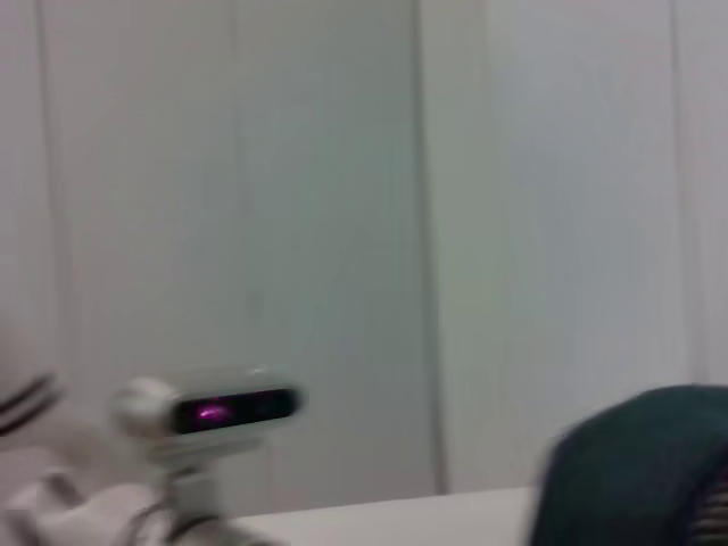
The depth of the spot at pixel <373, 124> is 1.3 meters.
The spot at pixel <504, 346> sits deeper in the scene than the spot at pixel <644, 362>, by 0.3 meters.
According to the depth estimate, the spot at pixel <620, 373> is 0.7 meters from the camera.
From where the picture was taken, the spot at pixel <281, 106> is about 1.3 meters away.
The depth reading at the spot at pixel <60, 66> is 1.2 meters.
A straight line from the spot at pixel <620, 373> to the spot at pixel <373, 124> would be 0.7 meters long.
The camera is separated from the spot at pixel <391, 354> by 1.4 meters.
